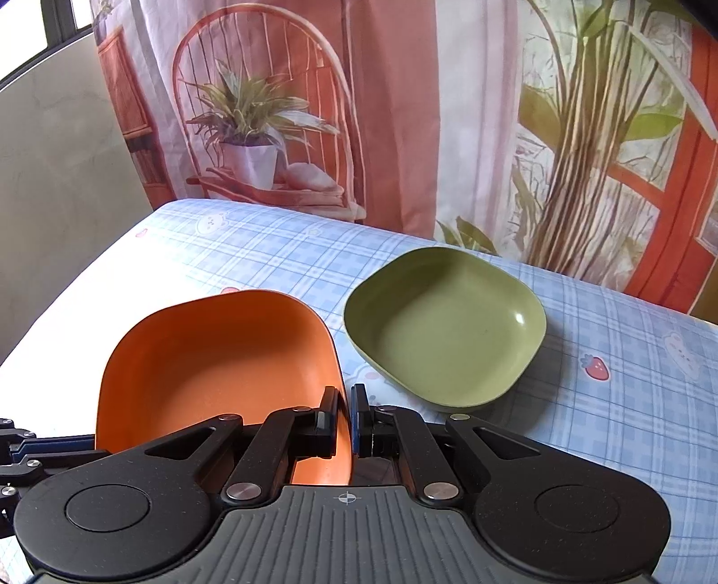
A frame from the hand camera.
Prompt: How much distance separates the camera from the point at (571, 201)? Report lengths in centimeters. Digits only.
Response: 31.6

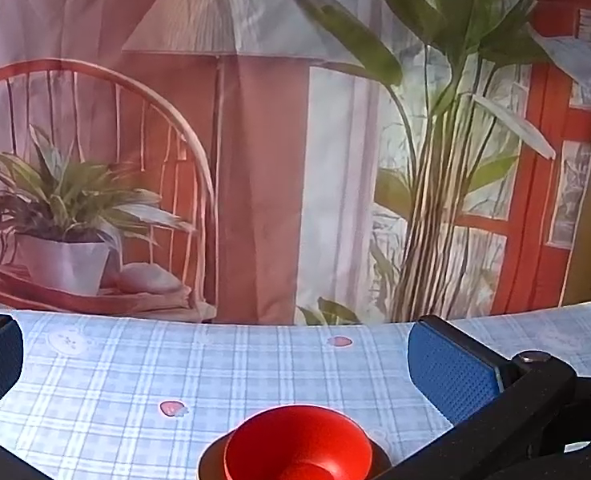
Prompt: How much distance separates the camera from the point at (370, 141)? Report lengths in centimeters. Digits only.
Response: 75.5

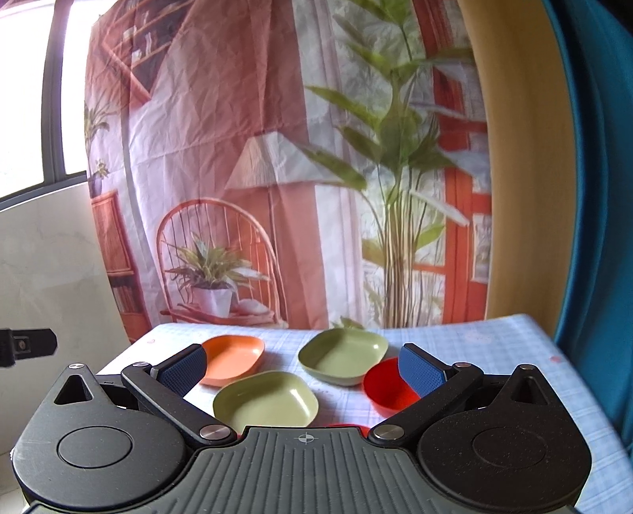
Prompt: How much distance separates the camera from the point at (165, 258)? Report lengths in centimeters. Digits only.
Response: 85.6

